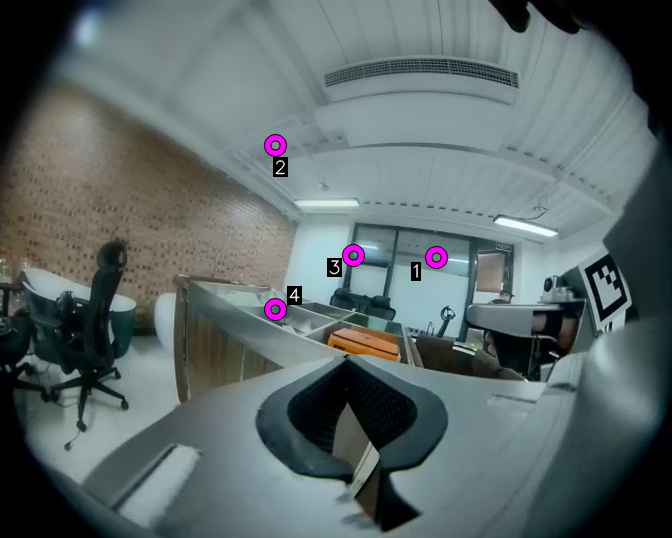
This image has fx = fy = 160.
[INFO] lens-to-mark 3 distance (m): 3.39
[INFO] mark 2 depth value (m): 1.81
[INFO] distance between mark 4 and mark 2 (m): 2.40
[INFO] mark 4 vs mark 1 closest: mark 4
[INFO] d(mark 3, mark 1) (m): 1.70
